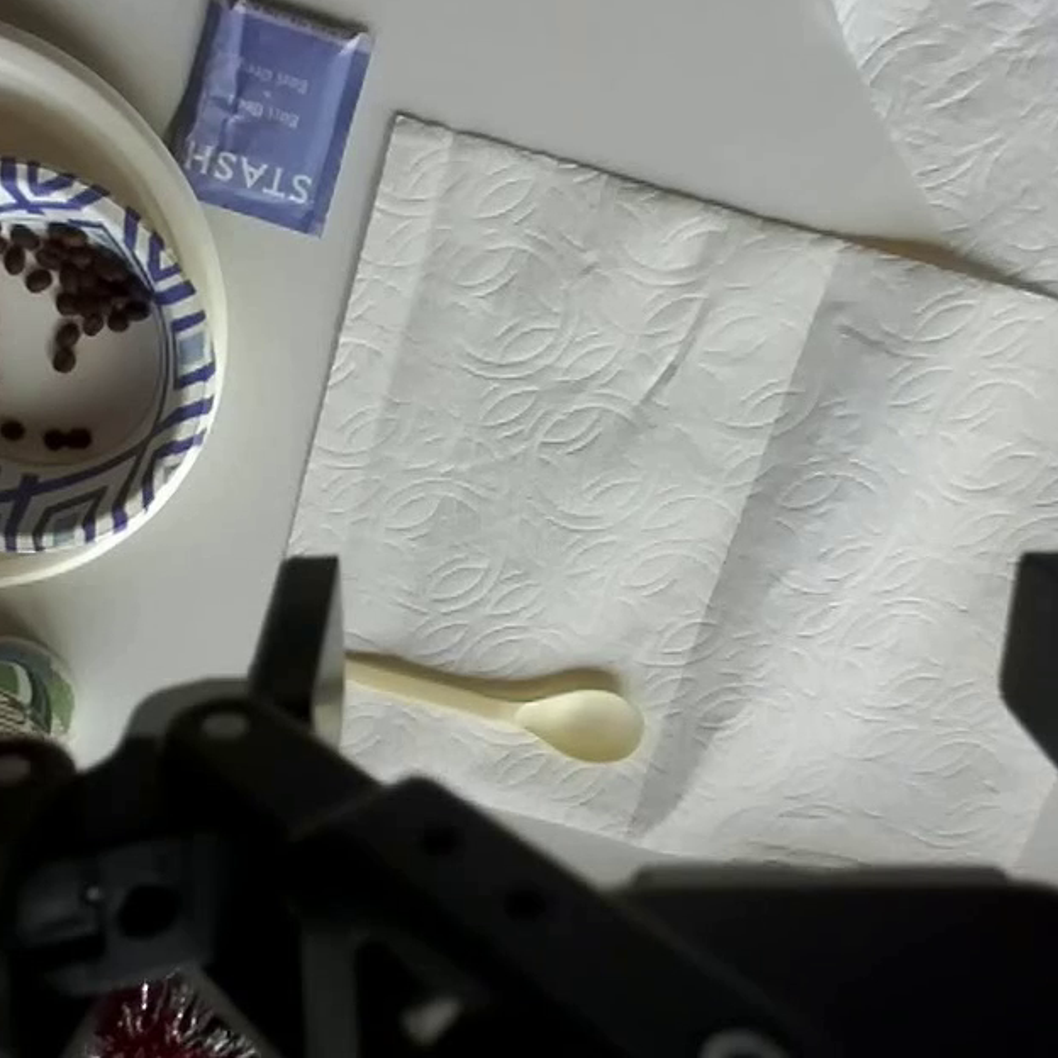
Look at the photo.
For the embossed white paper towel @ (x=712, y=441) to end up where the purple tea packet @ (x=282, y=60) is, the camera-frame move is 16.9 cm left, 14.1 cm up and 4.3 cm back.
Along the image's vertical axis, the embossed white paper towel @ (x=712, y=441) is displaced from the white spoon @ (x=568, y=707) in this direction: up.
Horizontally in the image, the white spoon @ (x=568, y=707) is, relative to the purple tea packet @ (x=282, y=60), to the right.
